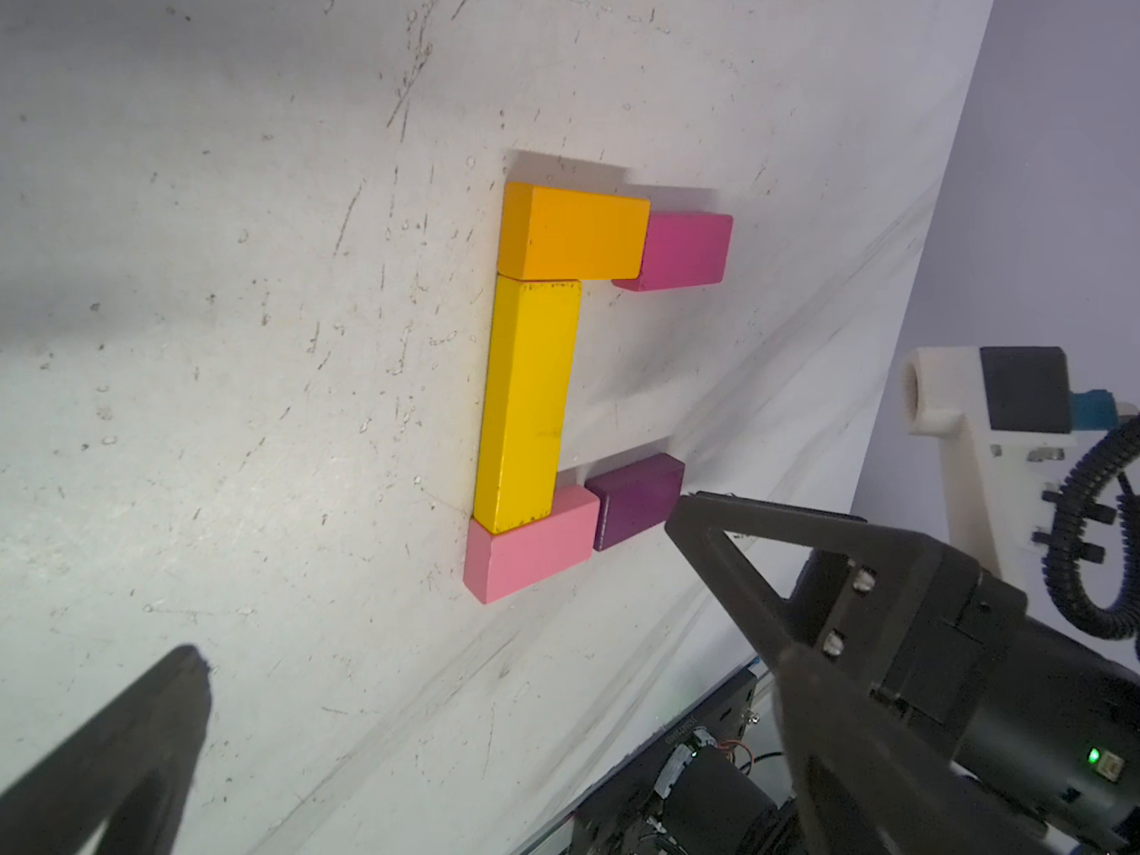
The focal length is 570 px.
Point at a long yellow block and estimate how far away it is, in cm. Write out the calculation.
Pixel: (536, 309)
Endpoints: (512, 529), (539, 283)
Size in pixels = √((539 − 512)² + (529 − 283)²) = 247 px
Physical size ≈ 9.0 cm
Distance from the camera = focal length × physical size ÷ size in pixels = 570 × 9.0 ÷ 247 = 20.8 cm
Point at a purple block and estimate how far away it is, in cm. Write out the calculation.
Pixel: (637, 492)
Endpoints: (624, 466), (647, 528)
Size in pixels = √((647 − 624)² + (528 − 466)²) = 66 px
Physical size ≈ 3.4 cm
Distance from the camera = focal length × physical size ÷ size in pixels = 570 × 3.4 ÷ 66 = 29.4 cm
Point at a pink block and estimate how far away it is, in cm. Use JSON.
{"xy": [513, 559], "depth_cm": 22.5}
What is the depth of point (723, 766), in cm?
39.9
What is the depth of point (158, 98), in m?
0.13
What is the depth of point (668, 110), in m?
0.23
